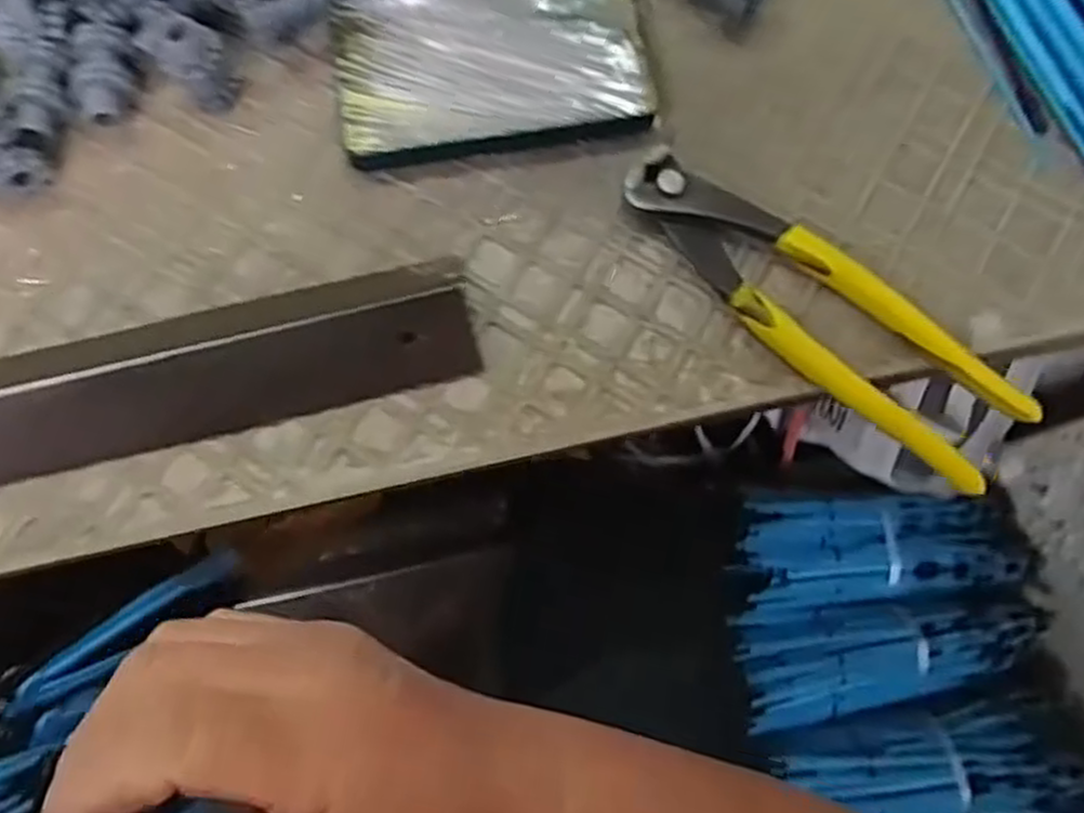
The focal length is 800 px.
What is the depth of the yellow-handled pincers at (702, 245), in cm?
29.6
